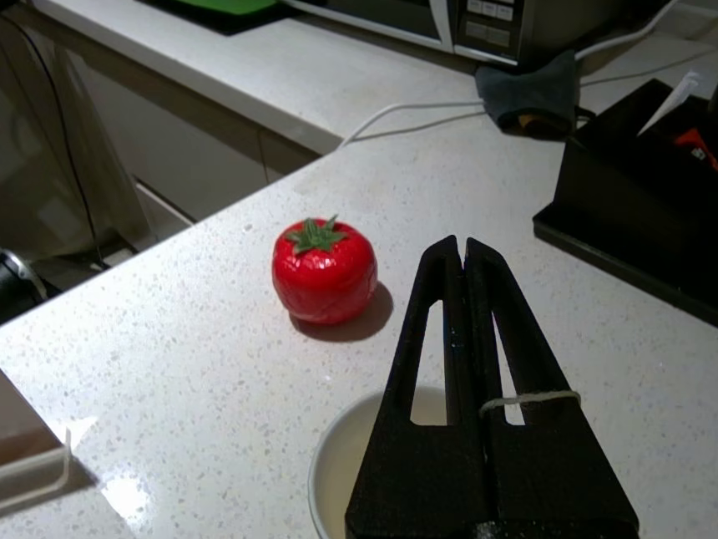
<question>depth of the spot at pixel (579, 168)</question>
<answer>16.5 inches.</answer>
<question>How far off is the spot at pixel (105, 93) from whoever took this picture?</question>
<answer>46.1 inches.</answer>
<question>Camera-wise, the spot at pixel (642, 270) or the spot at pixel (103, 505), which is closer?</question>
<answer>The spot at pixel (103, 505).</answer>
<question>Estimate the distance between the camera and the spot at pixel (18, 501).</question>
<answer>12.8 inches.</answer>
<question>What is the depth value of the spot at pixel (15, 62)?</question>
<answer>55.3 inches.</answer>
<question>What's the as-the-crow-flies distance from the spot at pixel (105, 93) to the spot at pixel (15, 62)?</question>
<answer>16.2 inches.</answer>
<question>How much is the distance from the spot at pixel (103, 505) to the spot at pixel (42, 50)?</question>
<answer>51.0 inches.</answer>
